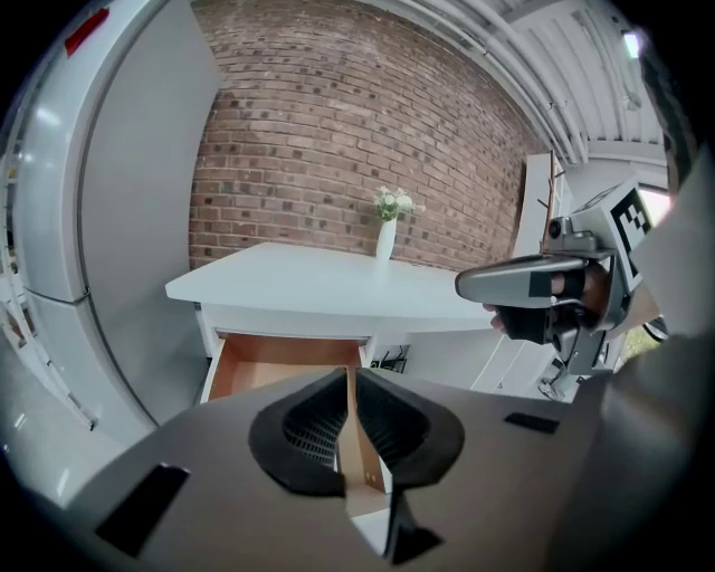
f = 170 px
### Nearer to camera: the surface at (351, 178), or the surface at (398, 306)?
When the surface at (351, 178) and the surface at (398, 306) are compared by distance to the camera, the closer is the surface at (398, 306).

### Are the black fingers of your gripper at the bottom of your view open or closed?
Closed, or nearly so

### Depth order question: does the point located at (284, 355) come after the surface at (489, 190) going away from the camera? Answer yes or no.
no

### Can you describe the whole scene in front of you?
I see a white table or counter against a brick wall, with an open wooden-lined drawer beneath it and a tall grey cabinet or fridge on the left. Another hand-held gripper with a black-and-white marker reaches in from the right. Pipes and a white ribbed ceiling are visible overhead.

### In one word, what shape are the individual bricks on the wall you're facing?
Rectangular

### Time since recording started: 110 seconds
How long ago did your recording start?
110 seconds ago

